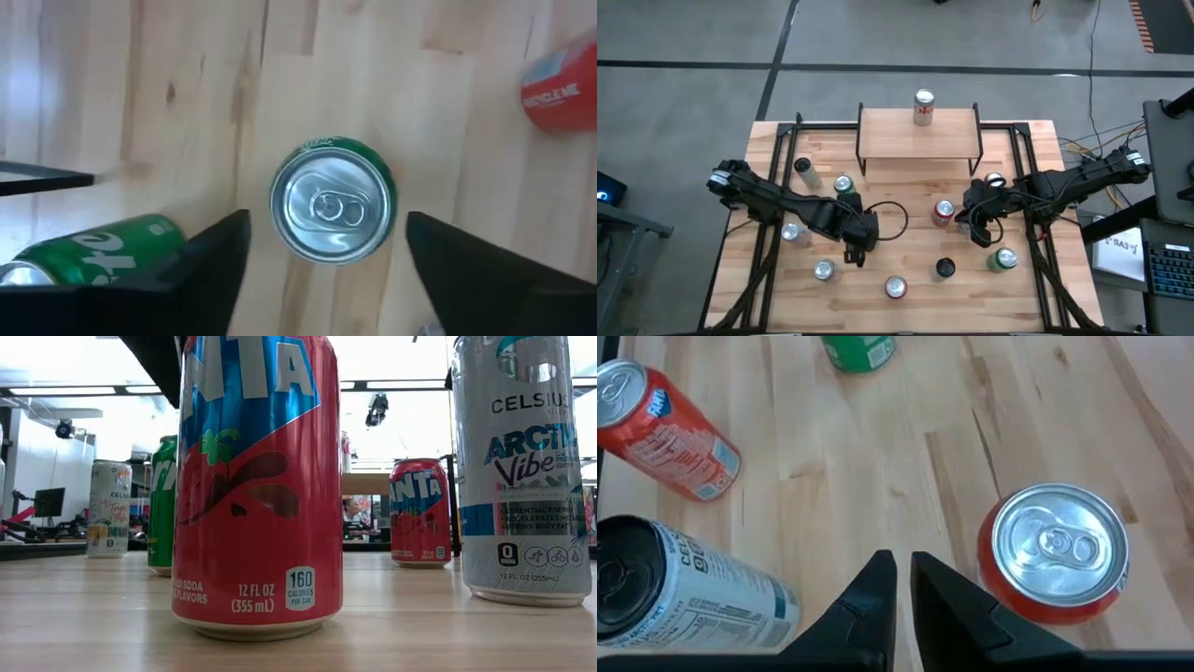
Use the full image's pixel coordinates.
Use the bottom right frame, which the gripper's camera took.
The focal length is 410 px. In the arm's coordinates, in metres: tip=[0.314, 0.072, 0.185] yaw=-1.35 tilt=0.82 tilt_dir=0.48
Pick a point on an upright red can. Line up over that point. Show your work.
Upright red can: pixel (1059, 552)
Going straight down, the gripper lands at: (961, 643)
Gap right in the picture ≈ 0.050 m
Gap up in the picture ≈ 0.024 m
Picture right, in the arm's axes = (cos(yaw), sin(yaw)) = (cos(-1.35), sin(-1.35)) = (0.219, -0.976)
Picture up, in the arm's axes = (-sin(yaw), cos(yaw)) = (0.976, 0.219)
Move = gap right × picture right + gap up × picture up = 0.050 × (0.219, -0.976) + 0.024 × (0.976, 0.219) = (0.034, -0.044) m
New position = tip + move = (0.314, 0.072) + (0.034, -0.044) = (0.348, 0.028) m
Distance to move = √(0.034² + (-0.044)²) = 0.056 m
Lined up before the move (within 0.02 m)? 0.056 ≥ 0.02, so no
